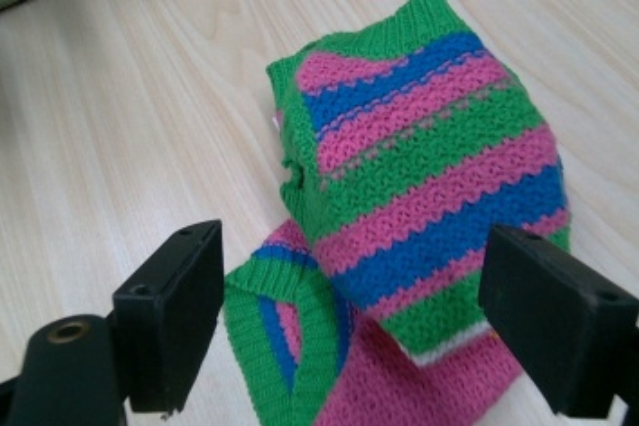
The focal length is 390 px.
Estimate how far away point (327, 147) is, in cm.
12.3
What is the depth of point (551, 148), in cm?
12.3
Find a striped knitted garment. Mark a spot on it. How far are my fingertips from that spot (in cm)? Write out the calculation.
Where the fingertips would meet: pixel (344, 246), depth ≈ 11.2 cm
Striped knitted garment: pixel (421, 161), depth ≈ 12.2 cm
Forward = object depth − fingertip depth = 12.2 − 11.2 = 1.0 cm
Right of the fingertips ≈ 2.5 cm
Down from the fingertips ≈ -2.6 cm
Straight-line distance = √(forward² + right² + down²) = √(1.0² + 2.5² + (-2.6)²) = 3.7 cm
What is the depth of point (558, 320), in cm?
7.0
